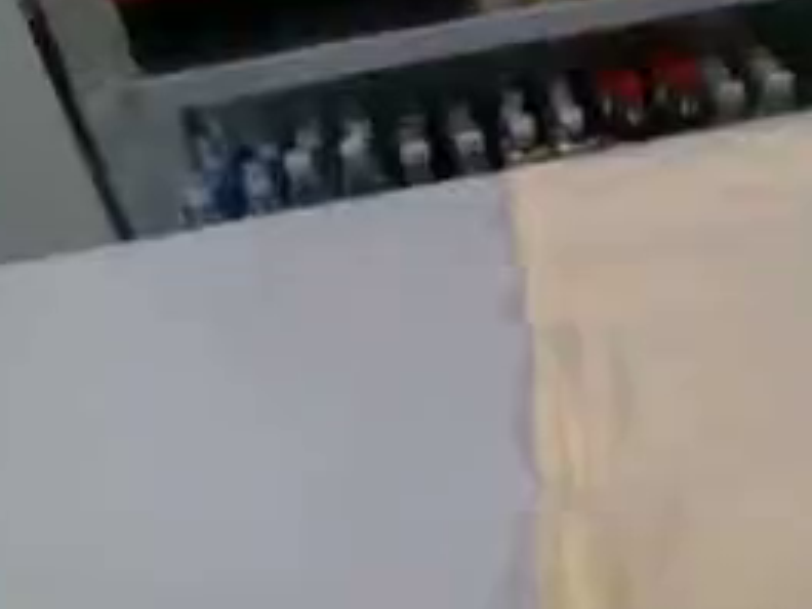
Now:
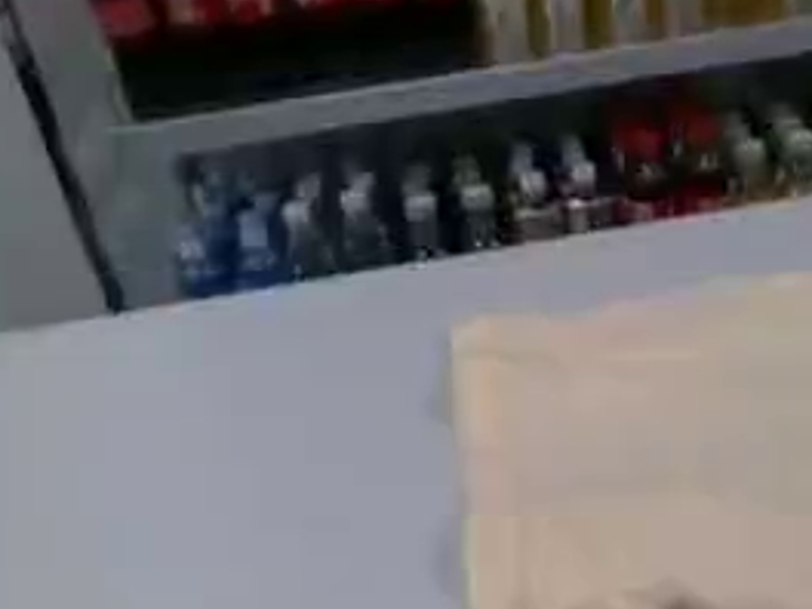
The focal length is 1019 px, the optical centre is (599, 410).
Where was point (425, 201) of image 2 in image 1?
[420, 147]
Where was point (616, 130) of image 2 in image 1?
[602, 76]
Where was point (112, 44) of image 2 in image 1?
[117, 1]
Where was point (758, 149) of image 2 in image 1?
[738, 91]
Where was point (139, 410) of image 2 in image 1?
[180, 311]
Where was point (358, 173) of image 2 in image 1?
[355, 122]
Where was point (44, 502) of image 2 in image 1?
[108, 383]
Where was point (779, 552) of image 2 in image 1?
[714, 394]
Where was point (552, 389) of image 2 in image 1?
[532, 282]
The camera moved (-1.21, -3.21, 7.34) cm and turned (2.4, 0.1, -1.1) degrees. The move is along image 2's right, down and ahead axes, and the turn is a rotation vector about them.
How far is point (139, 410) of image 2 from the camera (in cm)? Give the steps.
In image 1: (180, 311)
Lens distortion: small
Corrected for the turn = (180, 311) rotated by (-2.4, -0.1, 1.1) degrees = (181, 346)
Disparity in y = 346 - 410 = -64 px
Pixels from centre = 346 - 410 = -64 px
Depth = (focal length · move down - pixels from centre · move ahead) / disparity = (1019 · (-3.21) - (-64) · 7.34) / (-64) = (-3270.99 - (-469.76)) / (-64) = -2801.23 / (-64) = 43.8 cm
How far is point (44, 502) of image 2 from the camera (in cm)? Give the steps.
In image 1: (108, 383)
Lens distortion: small
Corrected for the turn = (108, 383) rotated by (-2.4, -0.1, 1.1) degrees = (106, 416)
Disparity in y = 416 - 502 = -86 px
Pixels from centre = 416 - 410 = 6 px
Depth = (focal length · move down - pixels from centre · move ahead) / disparity = (1019 · (-3.21) - 6 · 7.34) / (-86) = (-3270.99 - 44.04) / (-86) = -3315.03 / (-86) = 38.5 cm
